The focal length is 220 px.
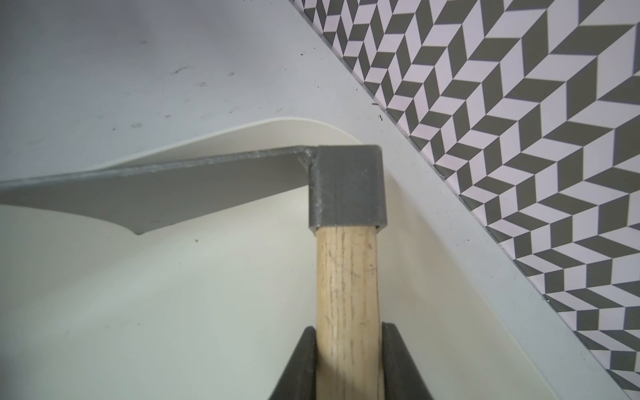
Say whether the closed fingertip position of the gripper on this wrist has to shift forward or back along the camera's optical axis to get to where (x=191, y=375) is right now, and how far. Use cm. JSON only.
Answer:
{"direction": "forward", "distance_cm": 3.5}

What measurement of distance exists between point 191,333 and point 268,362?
0.050 meters

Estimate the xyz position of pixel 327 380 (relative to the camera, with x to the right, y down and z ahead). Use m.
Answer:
(0.000, 0.046, 0.063)

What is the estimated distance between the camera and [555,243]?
0.813 ft

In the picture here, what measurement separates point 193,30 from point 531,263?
48.0 cm

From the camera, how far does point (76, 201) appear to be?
2.96 inches

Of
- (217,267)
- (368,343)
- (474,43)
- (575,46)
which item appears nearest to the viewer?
(368,343)

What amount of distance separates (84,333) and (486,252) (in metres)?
0.373

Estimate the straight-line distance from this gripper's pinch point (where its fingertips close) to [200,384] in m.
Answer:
0.098

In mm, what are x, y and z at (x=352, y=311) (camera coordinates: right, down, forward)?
(7, 29, 66)

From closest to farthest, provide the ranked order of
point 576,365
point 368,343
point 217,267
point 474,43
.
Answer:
point 368,343, point 217,267, point 474,43, point 576,365

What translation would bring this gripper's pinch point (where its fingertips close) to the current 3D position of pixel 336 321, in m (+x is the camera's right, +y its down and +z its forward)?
(-0.003, -0.019, -0.028)

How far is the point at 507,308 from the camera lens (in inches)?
10.47

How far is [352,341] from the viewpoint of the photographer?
0.211ft

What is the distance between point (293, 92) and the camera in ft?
0.911

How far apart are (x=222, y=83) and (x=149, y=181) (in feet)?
0.683

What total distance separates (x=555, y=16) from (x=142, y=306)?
360 mm

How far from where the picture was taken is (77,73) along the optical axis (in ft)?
0.625

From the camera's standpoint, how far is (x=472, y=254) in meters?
0.280

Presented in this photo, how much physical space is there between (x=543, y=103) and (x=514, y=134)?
0.032 metres

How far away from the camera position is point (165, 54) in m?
0.231

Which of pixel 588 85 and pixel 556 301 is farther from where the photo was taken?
pixel 556 301

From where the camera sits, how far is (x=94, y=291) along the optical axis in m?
0.126

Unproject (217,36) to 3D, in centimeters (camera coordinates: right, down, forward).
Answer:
(-13.3, -18.9, 26.9)

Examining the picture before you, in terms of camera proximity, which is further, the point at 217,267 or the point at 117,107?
the point at 117,107

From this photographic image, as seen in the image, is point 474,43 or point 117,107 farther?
point 474,43

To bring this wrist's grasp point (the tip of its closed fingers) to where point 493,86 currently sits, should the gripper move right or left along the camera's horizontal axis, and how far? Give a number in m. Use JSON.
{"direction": "right", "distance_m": 0.161}
